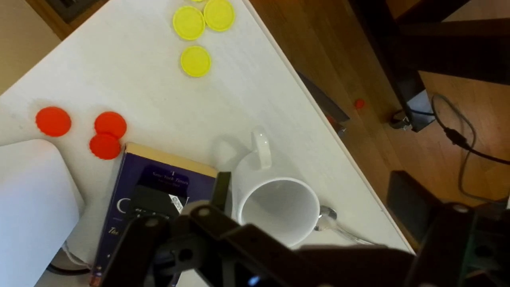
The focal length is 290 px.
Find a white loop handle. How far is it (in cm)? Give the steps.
Pixel: (259, 138)
Opposite edges: (257, 127), (264, 168)
Apparent size = √((264 - 257)² + (168 - 127)²) = 42 px
True size ≈ 4.1 cm
Distance from the camera = focal length × true size / apparent size = 290 × 4.1 / 42 = 28.3 cm
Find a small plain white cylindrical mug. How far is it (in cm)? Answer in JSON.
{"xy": [275, 200], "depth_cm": 35.1}
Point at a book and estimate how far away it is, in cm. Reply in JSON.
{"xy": [153, 170], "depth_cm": 32.1}
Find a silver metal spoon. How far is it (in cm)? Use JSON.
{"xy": [326, 222], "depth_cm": 39.6}
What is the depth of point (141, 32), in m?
0.300
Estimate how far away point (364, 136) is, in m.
1.081
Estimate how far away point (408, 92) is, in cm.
89.9
